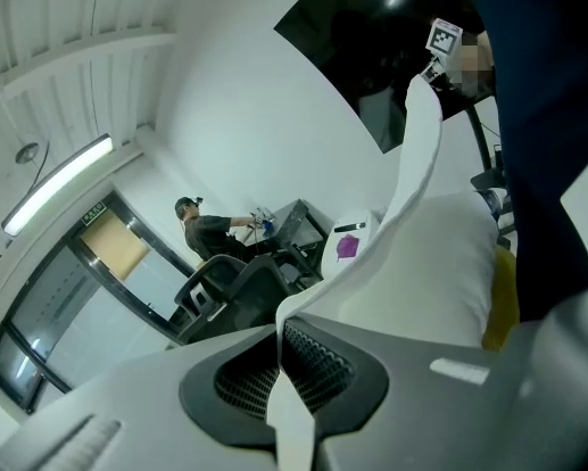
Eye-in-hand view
camera-to-spot at x=369, y=117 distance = 60 cm.
shallower of the spot at x=180, y=256 and the spot at x=365, y=118 = The spot at x=365, y=118.
the spot at x=353, y=107 z-depth = 59 cm.
